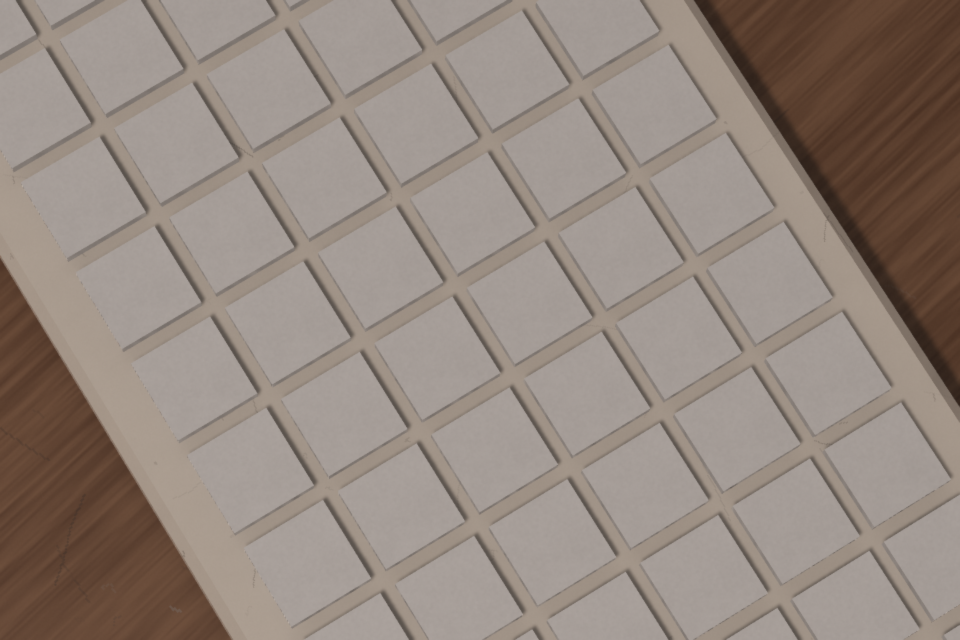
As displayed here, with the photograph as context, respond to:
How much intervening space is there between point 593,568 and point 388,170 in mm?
80

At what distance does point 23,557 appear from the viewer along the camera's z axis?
62.1cm

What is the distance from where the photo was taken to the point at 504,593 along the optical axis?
60.5 cm

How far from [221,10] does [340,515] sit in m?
0.093

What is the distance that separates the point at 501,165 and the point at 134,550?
9.4cm

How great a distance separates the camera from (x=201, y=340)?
2.010 ft

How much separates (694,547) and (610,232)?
0.058 meters

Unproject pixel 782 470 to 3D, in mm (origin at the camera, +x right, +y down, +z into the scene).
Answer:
(53, 26, 614)

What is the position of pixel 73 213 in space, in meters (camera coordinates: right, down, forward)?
(-0.071, -0.019, 0.617)

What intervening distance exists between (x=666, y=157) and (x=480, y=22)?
0.136 ft

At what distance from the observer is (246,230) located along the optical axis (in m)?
0.617

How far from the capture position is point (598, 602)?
605 mm

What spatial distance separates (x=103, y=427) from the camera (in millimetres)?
621

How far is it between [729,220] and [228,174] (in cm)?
8.9

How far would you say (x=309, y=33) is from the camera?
62.5 centimetres

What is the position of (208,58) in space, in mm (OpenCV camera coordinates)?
(-48, -47, 626)

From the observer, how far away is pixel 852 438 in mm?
612

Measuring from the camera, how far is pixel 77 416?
0.626m
